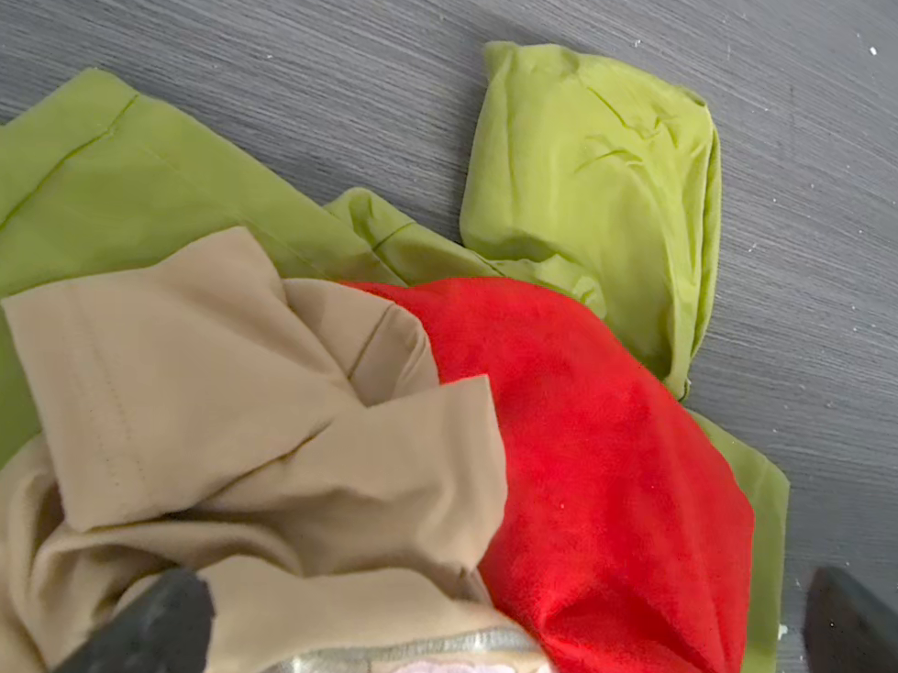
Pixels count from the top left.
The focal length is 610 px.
In normalised coordinates running from -1 at the right edge to +1 at the left edge, is the beige cloth at (264, 447)'s horizontal coordinate negative or positive? Answer: Positive
To push the red cloth at (618, 554) out of the shot without it ever being centred, should the camera turn left or right? Answer: Left
